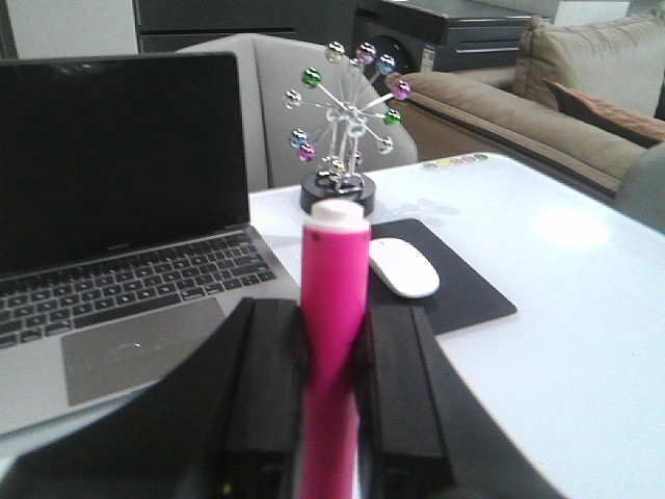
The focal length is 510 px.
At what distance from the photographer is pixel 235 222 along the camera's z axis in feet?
2.03

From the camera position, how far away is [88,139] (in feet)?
1.67

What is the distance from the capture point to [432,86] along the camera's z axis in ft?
5.15

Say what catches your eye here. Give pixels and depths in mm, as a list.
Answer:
- pink marker (335, 343): 108 mm

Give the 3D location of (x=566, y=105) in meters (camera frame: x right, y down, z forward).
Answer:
(0.634, -0.328, 1.395)

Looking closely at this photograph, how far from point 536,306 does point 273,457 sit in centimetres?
52.3

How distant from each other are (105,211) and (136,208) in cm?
3.1

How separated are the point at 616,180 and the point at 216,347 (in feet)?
4.03

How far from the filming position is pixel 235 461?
2.97 inches

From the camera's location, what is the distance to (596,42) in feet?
5.42

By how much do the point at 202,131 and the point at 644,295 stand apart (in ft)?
1.72

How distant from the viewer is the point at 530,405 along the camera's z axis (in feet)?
1.41

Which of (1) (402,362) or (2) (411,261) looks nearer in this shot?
(1) (402,362)

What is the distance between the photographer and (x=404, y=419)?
7.9cm

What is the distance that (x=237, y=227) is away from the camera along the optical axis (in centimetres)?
61.7

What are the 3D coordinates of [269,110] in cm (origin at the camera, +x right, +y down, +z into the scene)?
(-11.1, -20.2, 89.1)

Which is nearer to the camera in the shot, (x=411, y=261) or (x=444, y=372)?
(x=444, y=372)

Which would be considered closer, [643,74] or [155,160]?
[155,160]
